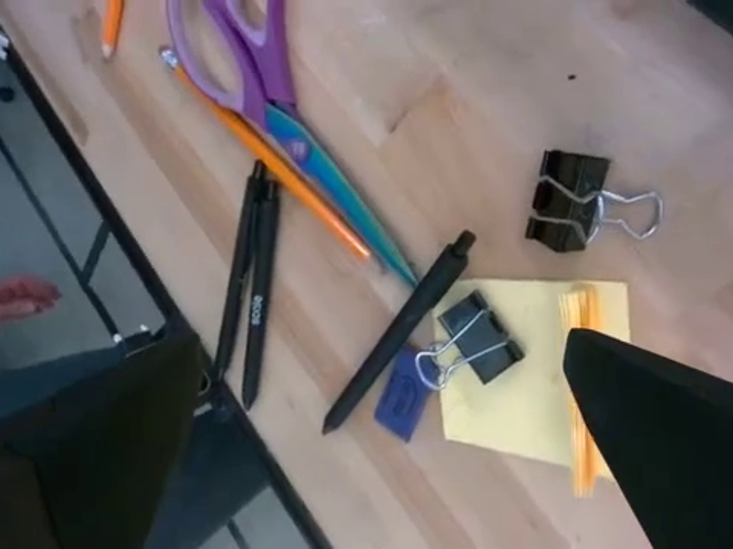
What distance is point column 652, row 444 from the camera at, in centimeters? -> 8.3 centimeters
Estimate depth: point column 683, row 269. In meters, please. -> 0.164 meters
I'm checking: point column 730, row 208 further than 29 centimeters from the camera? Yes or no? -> no
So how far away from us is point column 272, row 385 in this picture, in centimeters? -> 28.6 centimeters
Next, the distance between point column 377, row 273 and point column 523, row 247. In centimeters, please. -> 6.8 centimeters
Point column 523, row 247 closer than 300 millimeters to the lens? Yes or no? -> yes
